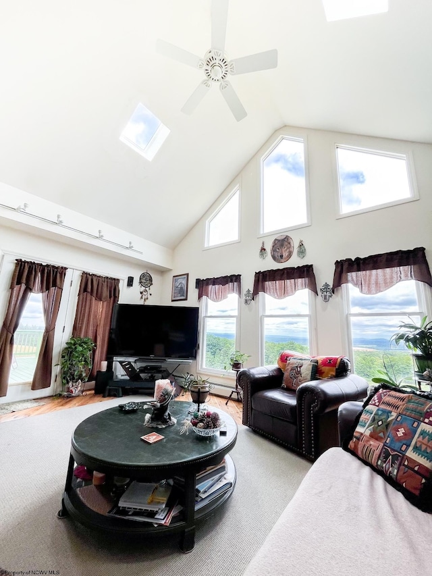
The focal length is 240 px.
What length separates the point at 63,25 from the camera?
7.93 feet

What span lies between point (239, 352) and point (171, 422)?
8.22 ft

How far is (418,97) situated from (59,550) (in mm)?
4448

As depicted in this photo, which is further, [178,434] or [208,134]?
[208,134]

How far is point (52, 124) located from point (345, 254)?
4188 mm

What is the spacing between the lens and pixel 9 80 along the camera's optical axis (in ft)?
8.40

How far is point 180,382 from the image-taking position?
487cm

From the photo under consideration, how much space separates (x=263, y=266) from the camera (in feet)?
14.0

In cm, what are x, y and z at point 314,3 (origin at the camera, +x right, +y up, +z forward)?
(89, 259, 223)

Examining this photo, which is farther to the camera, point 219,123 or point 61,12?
point 219,123

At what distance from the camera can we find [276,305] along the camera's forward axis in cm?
405

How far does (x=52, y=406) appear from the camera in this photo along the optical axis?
3.53 metres

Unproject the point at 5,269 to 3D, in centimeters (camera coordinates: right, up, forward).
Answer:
(-314, 28, 364)

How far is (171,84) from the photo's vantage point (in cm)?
330

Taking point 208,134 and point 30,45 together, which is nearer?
point 30,45

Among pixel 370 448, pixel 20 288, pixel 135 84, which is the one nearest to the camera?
pixel 370 448

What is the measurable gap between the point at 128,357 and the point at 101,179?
2.99 m

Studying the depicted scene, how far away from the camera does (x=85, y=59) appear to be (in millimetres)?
2727

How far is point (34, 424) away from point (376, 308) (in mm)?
4416

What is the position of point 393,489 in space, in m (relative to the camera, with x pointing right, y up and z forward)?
(0.78, -0.88, 1.07)

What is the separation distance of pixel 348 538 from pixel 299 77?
4.14m

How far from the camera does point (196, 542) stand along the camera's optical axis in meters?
1.36

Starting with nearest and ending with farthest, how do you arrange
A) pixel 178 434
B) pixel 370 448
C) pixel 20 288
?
pixel 370 448 → pixel 178 434 → pixel 20 288
